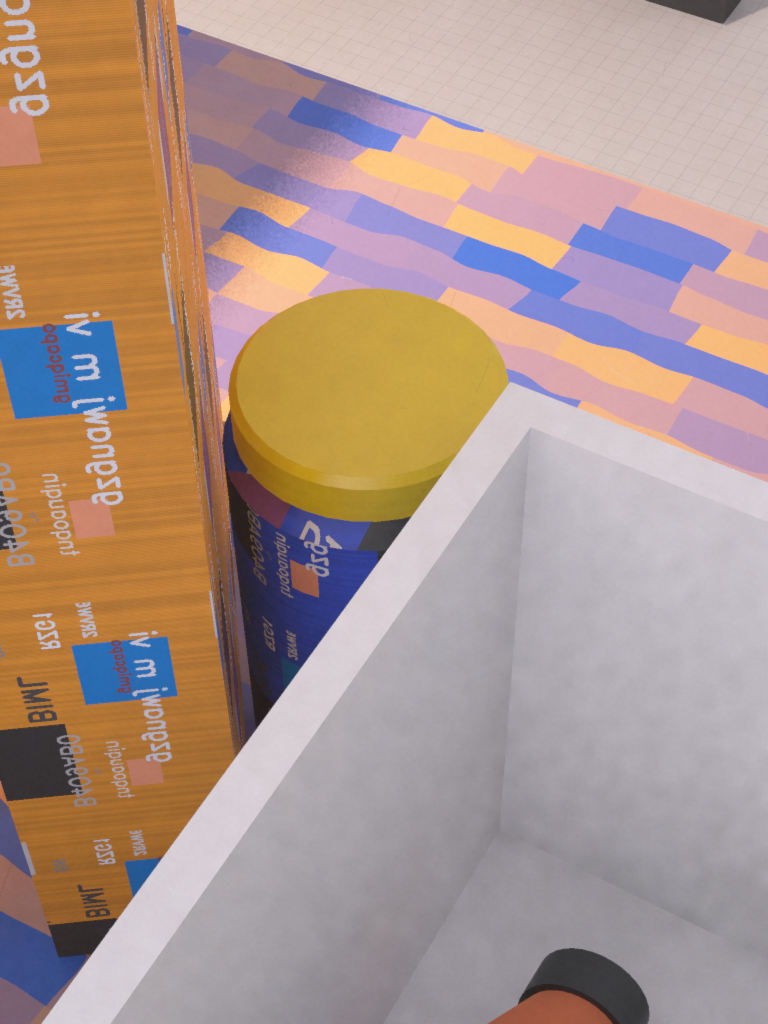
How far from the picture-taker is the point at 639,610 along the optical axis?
400mm

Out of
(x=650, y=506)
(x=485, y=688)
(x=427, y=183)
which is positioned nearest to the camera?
(x=650, y=506)

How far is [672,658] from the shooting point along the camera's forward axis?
406 millimetres

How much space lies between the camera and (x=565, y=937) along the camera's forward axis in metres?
0.48

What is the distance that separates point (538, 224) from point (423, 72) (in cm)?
115.1

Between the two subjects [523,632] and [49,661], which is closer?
[49,661]

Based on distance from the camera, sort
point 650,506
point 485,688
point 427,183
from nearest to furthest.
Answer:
point 650,506 < point 485,688 < point 427,183

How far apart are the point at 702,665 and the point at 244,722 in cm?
17.4

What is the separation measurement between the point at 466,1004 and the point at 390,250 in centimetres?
30.2

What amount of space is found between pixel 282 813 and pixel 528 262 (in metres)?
0.37

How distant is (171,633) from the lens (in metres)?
0.38

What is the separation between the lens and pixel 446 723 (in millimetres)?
407

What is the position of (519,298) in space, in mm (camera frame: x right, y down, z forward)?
(49, -78, 648)

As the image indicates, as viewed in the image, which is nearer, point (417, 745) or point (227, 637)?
point (417, 745)

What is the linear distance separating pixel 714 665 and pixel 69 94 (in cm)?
20.3

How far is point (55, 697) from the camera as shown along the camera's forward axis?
390 mm

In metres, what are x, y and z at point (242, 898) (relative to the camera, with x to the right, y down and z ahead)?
(-0.026, 0.071, 0.326)

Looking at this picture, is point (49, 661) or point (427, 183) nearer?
point (49, 661)

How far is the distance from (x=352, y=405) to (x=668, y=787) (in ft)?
0.41

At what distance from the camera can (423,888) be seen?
1.471 feet

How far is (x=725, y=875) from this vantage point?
18.04 inches

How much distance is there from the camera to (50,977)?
18.85 inches

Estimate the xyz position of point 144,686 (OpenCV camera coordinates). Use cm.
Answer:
(-5.3, 3.8, 39.0)
